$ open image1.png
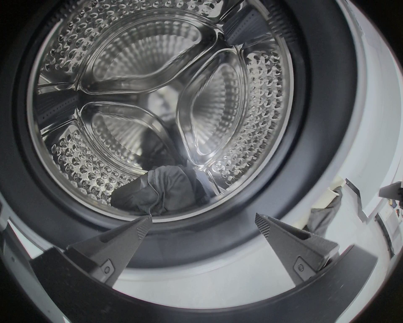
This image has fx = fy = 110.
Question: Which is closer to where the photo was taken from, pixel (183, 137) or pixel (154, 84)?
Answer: pixel (154, 84)

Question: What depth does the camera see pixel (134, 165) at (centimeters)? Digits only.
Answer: 32.7

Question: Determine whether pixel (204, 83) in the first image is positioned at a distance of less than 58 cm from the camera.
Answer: Yes

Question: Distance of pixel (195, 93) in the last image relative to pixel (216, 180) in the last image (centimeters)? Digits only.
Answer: 25.7

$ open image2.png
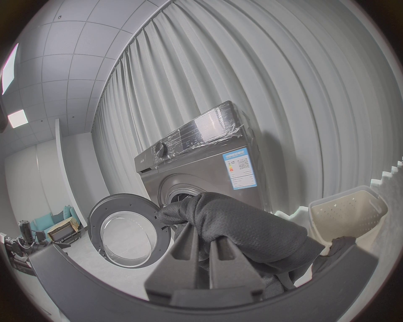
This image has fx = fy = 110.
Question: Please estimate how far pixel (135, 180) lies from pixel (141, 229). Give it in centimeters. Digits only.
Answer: 146.7

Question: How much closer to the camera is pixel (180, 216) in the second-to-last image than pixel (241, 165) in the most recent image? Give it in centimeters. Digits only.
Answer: 11.7

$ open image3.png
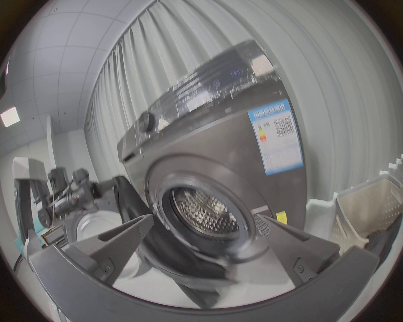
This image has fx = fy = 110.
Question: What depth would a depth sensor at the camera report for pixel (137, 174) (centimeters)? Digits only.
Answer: 38.7

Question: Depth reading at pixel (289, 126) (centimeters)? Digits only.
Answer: 13.4

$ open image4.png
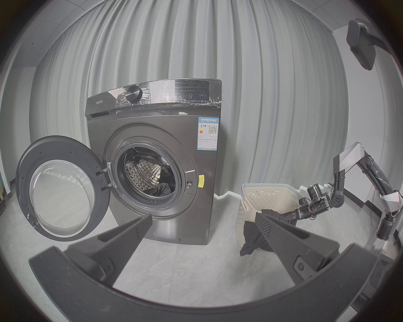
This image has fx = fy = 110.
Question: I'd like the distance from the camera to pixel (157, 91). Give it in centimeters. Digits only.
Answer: 30.7

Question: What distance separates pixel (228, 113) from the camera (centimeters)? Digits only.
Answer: 81.8

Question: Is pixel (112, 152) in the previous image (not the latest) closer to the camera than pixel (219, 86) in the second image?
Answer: No

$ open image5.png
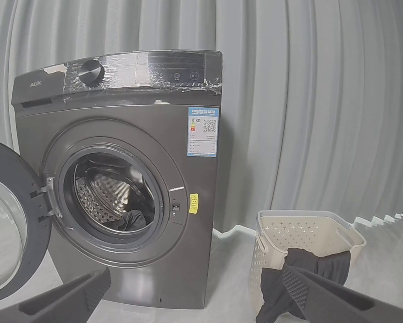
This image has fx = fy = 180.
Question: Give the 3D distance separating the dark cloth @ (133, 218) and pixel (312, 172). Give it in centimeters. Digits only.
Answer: 106.6

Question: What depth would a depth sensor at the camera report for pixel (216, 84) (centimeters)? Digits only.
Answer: 37.8

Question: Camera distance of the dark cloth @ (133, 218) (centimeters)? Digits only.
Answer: 64.6

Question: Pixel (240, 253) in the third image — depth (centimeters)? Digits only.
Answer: 26.8

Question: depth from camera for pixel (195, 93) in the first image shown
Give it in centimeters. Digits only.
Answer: 26.0

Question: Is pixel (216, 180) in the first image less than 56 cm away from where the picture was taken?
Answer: Yes

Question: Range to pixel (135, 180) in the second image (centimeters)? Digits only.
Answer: 166.9

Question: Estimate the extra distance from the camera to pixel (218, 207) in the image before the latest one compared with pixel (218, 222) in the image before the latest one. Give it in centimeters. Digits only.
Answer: 16.2

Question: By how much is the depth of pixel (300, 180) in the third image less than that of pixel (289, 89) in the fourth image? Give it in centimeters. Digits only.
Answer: 58.3

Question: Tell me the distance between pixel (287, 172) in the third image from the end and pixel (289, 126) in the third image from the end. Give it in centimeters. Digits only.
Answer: 7.6

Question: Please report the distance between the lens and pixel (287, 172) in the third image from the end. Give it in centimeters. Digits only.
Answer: 15.4

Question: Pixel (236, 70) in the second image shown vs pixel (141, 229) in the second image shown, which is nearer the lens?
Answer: pixel (141, 229) in the second image shown

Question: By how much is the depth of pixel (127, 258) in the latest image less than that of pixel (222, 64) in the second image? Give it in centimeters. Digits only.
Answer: 16.5

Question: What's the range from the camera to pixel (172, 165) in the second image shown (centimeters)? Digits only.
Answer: 40.6

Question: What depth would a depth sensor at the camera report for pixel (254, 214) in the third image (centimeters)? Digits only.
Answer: 21.5

